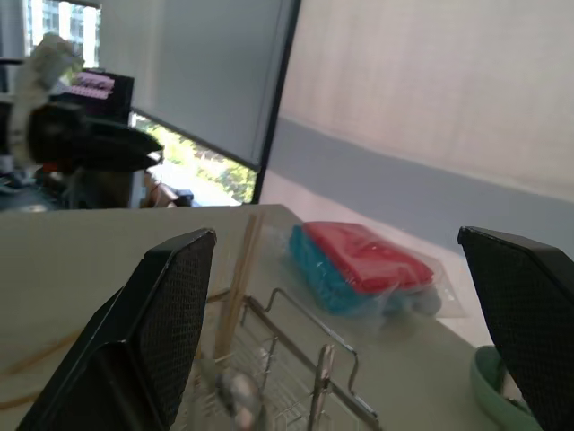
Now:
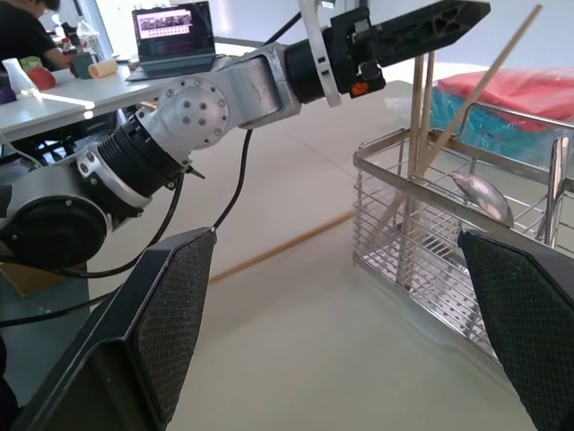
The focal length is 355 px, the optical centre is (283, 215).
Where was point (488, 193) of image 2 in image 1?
[248, 394]
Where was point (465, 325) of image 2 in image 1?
out of view
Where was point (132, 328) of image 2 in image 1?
on the gripper
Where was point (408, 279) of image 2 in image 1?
out of view
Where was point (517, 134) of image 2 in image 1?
[348, 292]
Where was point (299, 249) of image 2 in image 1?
hidden
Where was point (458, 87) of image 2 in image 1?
[316, 234]
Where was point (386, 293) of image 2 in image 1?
out of view
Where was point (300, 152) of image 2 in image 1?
hidden
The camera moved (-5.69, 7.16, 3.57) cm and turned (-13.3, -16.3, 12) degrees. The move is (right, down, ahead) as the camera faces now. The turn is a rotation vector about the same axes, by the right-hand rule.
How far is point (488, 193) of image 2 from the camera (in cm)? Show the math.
Match in image 1: (248, 394)
Lens distortion: small
Corrected for the turn = (248, 394) rotated by (13.3, 16.3, -12) degrees = (376, 296)
Disparity in x = 376 - 488 = -112 px
Pixels from centre = 376 - 283 = 93 px
Depth = (focal length · move right - pixels from centre · move ahead) / disparity = (355 · (-5.69) - 93 · 3.57) / (-112) = (-2019.95 - 332.01) / (-112) = -2351.96 / (-112) = 21.0 cm
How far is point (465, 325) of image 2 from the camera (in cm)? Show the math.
Match in image 1: out of view, so can't triangulate
Estimated depth ≈ 30.0 cm
